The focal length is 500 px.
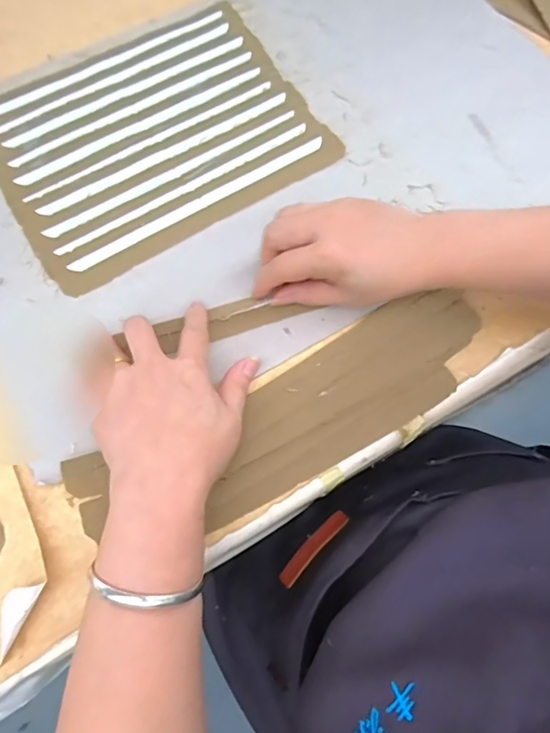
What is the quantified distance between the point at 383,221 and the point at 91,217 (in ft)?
0.76

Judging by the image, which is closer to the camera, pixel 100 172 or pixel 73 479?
pixel 73 479

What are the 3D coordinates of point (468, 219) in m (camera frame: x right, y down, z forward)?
(0.121, -0.092, 0.323)

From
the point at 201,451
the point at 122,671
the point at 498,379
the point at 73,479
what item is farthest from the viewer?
the point at 498,379

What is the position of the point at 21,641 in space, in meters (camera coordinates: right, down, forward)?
(-0.152, 0.165, 0.291)

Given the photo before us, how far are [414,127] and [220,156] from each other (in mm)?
171

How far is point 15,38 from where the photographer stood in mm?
464

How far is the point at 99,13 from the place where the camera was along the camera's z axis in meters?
0.48

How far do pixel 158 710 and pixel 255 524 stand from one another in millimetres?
121

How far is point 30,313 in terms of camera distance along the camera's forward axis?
37.5 centimetres

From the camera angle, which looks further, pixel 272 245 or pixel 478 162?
pixel 478 162

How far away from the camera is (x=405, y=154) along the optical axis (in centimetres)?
43.4

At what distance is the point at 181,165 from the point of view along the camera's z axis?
1.394ft

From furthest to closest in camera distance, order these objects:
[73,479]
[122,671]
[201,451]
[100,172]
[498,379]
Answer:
[100,172] → [498,379] → [73,479] → [201,451] → [122,671]

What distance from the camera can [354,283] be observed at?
33.4 cm

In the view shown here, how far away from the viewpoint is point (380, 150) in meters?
0.44

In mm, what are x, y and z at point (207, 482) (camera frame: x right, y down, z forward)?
(-37, 64, 272)

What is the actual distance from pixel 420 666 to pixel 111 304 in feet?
1.01

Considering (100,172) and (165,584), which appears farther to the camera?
(100,172)

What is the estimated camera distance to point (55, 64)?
0.46m

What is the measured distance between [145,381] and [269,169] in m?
0.23

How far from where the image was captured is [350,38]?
48.0 centimetres
